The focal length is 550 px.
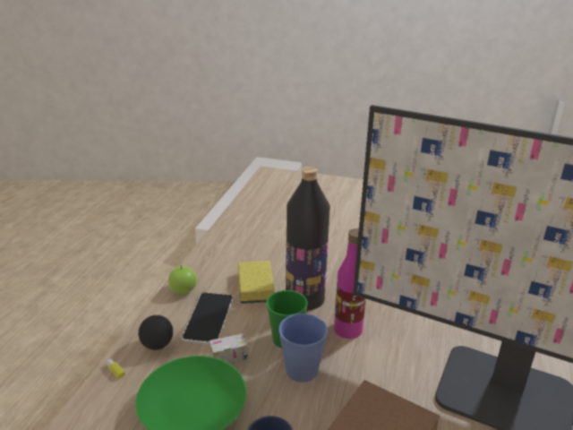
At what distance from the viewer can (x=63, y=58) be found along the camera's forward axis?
3.18 meters

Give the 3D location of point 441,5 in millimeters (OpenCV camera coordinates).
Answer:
(867, -1167, 3054)

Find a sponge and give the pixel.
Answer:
(255, 281)

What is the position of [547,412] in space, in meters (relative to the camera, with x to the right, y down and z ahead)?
(0.444, 0.336, 0.930)

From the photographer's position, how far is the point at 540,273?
0.84 metres

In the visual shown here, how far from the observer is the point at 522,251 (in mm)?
840

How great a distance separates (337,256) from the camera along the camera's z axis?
1358mm

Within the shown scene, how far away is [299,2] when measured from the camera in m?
3.04

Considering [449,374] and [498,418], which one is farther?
[449,374]

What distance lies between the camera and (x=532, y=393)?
0.97 meters

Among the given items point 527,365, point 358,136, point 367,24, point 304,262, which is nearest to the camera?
point 527,365

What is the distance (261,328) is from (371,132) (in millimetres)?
480

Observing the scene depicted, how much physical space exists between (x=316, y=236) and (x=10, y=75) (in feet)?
9.39

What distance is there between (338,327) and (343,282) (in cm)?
11.2

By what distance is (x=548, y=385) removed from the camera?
0.98 meters

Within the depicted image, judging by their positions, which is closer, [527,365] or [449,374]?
[527,365]

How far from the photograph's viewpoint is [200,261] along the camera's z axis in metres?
1.33

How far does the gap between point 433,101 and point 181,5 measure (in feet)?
5.18

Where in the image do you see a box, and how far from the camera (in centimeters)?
[229,348], 101.7 centimeters
